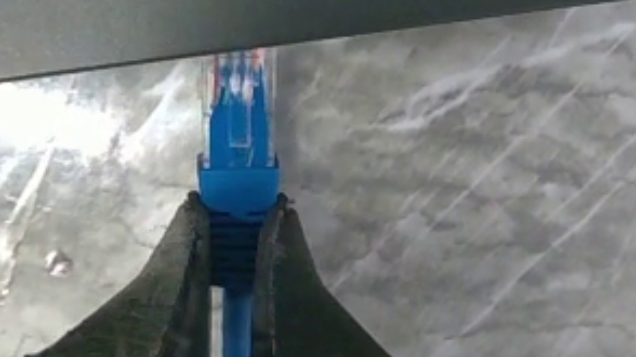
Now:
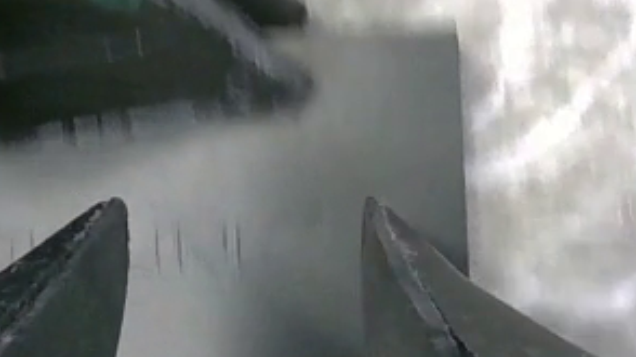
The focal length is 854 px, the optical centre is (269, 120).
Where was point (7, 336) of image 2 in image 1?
on the gripper
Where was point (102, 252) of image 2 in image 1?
on the gripper
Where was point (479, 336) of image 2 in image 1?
on the gripper
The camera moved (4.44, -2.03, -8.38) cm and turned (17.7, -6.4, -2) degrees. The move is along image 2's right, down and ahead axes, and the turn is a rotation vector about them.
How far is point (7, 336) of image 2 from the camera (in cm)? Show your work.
Same point in image 1: it moves with the camera, so can't triangulate
Estimated depth ≈ 8.8 cm
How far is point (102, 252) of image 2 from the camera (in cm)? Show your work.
Same point in image 1: it moves with the camera, so can't triangulate
Estimated depth ≈ 12.9 cm
